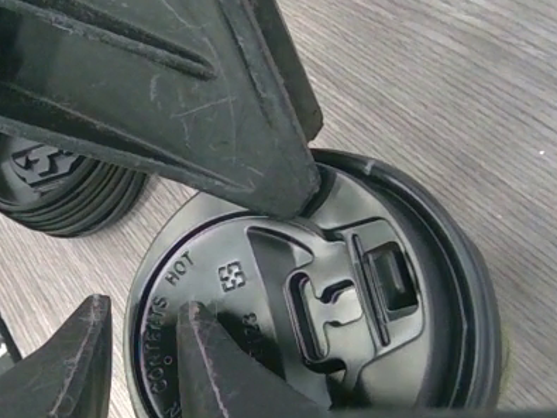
Question: How far away from the viewer does point (4, 328) sit?
Answer: The depth at point (4, 328) is 350 mm.

Question: Is point (491, 348) further away from the camera than point (449, 174)? (Y/N)
Answer: N

Question: How far do you reckon point (4, 328) is from point (268, 68)?
Answer: The distance from point (4, 328) to point (268, 68) is 302 mm.

